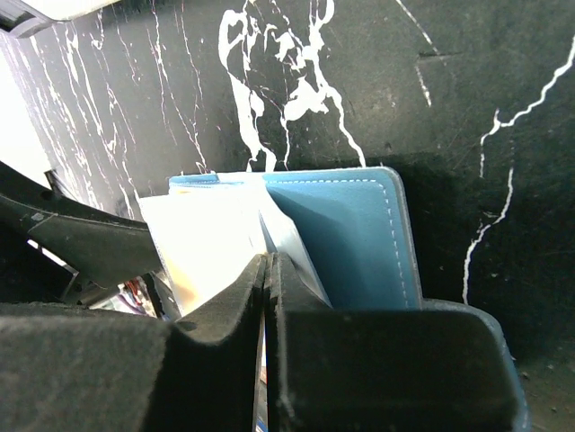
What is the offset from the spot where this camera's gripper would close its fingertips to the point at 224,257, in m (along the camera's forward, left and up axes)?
(0.000, 0.019, 0.001)

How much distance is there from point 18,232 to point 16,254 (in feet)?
0.04

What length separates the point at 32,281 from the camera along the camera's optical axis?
7.64 inches

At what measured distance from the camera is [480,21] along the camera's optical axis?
0.07 meters

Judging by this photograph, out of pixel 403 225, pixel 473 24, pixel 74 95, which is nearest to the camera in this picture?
pixel 473 24

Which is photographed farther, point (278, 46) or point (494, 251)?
point (278, 46)

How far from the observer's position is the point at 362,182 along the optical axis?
0.09m

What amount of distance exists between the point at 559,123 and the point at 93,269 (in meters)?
0.22

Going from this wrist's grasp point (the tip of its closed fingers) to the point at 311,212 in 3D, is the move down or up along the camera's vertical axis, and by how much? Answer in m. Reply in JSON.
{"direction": "up", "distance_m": 0.019}

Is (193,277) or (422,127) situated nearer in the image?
(422,127)

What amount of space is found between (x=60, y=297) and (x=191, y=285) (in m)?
0.10

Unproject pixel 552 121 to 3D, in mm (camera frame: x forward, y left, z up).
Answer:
(65, -49, 18)

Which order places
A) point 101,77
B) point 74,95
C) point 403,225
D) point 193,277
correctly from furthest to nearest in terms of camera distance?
point 74,95
point 101,77
point 193,277
point 403,225

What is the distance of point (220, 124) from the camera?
148 millimetres

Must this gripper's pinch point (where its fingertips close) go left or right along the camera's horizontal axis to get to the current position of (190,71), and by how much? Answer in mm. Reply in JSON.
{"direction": "left", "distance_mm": 33}

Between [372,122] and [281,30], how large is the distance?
40mm

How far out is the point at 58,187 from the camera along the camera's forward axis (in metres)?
0.62

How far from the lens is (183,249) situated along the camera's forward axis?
16.1 centimetres

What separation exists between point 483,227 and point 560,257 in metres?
0.02

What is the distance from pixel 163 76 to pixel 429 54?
0.13 m

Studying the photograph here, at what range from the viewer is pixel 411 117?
0.278 ft

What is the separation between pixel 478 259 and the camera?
3.40 inches

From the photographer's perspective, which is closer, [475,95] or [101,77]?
[475,95]

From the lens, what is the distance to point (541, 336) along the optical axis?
0.270ft

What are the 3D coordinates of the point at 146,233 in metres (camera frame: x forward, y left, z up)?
(0.188, 0.075, -0.008)

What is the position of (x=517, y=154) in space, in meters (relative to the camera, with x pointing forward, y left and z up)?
(0.071, -0.047, 0.013)

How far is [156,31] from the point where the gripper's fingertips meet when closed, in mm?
113
